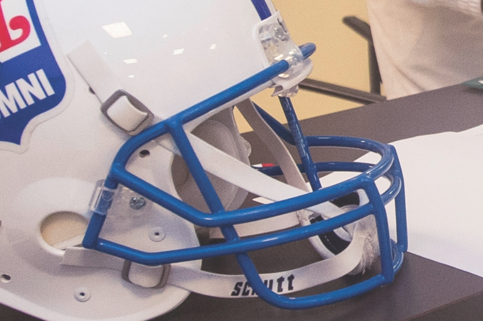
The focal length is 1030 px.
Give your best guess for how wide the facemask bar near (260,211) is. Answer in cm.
I'd say 16.9 cm.
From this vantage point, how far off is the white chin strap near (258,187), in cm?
That's 58.2 cm.
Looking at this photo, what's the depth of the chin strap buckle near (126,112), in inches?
Around 22.6 in.
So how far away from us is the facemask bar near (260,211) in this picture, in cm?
I'd say 56.4 cm.
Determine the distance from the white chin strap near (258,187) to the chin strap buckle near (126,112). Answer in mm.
They're about 86 mm apart.
